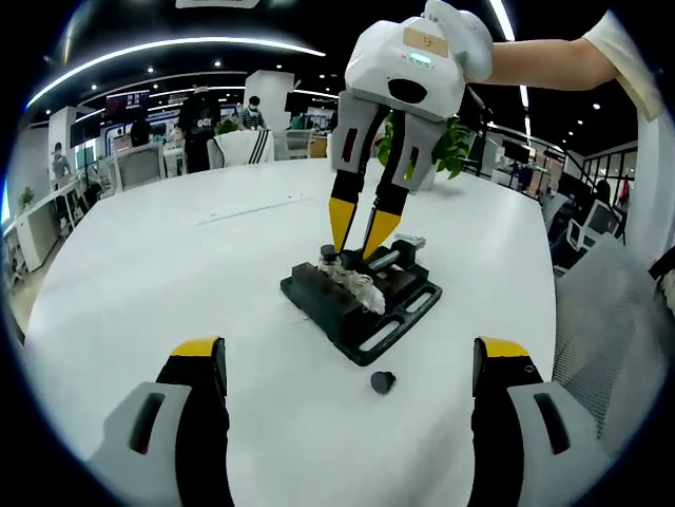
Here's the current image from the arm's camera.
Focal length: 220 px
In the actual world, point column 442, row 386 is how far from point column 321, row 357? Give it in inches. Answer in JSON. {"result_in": 4.3}
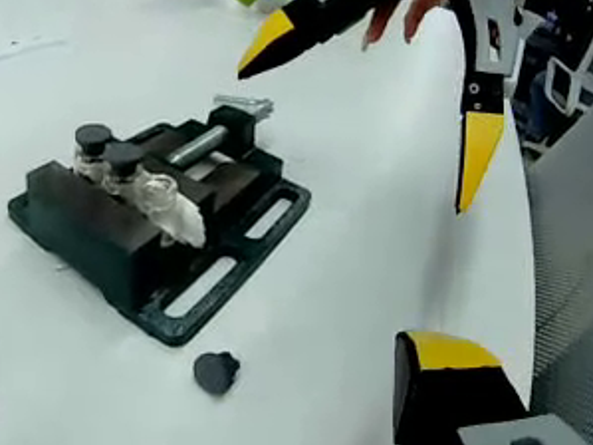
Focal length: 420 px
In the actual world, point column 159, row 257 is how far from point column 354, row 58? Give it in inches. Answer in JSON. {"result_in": 20.7}
